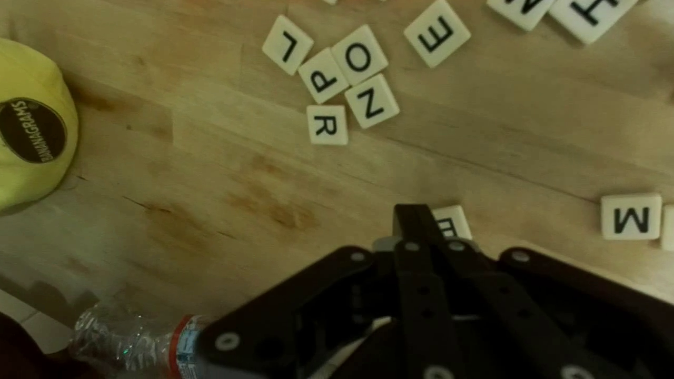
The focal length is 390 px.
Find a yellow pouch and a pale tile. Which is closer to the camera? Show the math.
Yellow pouch: at (38, 113), depth ≈ 21.8 cm
Pale tile: at (370, 98), depth ≈ 16.7 cm
Comparison: 16.7 < 21.8
Closer: pale tile
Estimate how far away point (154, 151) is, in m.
0.236
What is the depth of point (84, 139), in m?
0.256
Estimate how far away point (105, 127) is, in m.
0.243
